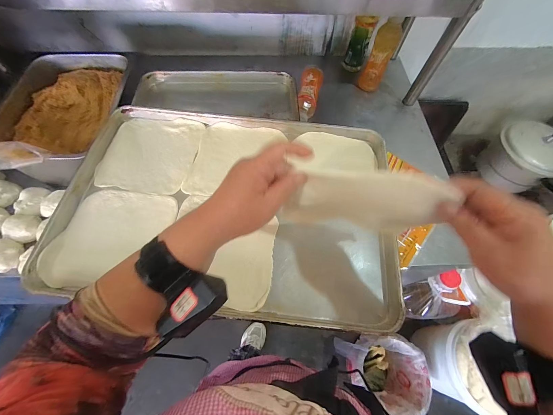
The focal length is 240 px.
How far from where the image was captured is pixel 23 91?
1.986ft

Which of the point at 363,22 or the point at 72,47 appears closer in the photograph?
the point at 363,22

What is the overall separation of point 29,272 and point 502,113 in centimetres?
181.0

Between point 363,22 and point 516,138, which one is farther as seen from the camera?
point 516,138

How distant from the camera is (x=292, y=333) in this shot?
121.9 cm

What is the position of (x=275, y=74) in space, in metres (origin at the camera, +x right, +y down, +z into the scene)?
(-0.002, -0.365, 0.663)

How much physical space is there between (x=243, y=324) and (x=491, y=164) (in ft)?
4.515

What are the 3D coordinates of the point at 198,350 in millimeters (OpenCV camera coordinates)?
(-339, 621, 1048)

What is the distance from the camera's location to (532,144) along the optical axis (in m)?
0.987

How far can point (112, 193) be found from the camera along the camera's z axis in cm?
47.4

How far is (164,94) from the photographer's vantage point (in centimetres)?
64.6

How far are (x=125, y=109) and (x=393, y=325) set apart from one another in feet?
2.225

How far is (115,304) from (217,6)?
2.241 ft

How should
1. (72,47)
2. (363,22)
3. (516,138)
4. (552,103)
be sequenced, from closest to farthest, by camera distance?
(363,22)
(72,47)
(516,138)
(552,103)

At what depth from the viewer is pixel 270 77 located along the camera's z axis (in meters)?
0.675

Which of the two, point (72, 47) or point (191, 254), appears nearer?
point (191, 254)

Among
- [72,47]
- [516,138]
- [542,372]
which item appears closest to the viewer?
[542,372]

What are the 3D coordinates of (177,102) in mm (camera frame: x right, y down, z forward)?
(-261, -278, 640)

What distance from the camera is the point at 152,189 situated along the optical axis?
478mm

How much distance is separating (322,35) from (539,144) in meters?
0.975

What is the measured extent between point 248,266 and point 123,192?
28.8 cm

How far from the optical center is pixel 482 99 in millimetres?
1118

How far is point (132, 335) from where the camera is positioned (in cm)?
23.4
